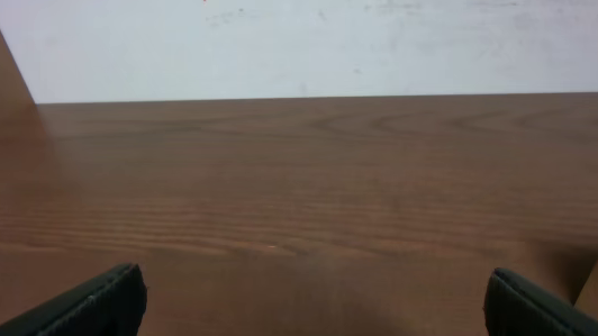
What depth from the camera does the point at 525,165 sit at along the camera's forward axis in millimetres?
411

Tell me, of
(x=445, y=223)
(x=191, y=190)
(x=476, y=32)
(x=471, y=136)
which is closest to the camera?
(x=445, y=223)

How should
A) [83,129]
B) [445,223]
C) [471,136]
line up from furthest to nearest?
[83,129]
[471,136]
[445,223]

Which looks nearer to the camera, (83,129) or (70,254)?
(70,254)

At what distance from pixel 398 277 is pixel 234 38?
43.5 cm

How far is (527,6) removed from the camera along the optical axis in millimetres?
491

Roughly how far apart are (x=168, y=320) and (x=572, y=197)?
399 mm

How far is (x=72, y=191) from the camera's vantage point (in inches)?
17.19

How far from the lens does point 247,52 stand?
57.6cm

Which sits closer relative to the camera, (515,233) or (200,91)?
(515,233)

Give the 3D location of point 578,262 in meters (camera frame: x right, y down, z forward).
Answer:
(0.235, 0.079, 0.297)

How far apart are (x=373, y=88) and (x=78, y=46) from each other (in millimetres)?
492

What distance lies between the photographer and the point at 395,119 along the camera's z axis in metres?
0.522

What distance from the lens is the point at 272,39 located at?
0.559 metres

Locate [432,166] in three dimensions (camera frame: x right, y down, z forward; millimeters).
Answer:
(157, -2, 422)

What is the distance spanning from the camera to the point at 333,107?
57.2cm

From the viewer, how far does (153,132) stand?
0.548m

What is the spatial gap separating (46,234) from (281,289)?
0.254 metres

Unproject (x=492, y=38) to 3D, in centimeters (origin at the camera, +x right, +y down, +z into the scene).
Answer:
(28.7, -19.1, 52.0)

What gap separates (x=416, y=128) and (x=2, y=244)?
1.600 feet

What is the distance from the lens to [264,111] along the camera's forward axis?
1.884 ft

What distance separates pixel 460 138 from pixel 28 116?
27.17 inches

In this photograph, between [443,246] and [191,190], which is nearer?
[443,246]
